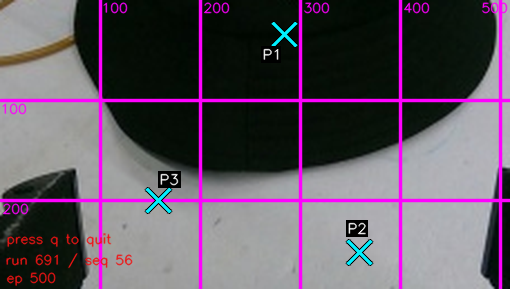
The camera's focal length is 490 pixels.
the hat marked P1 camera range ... 0.236 m.
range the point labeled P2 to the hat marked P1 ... 0.107 m.
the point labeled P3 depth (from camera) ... 0.236 m.
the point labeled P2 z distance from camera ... 0.218 m.
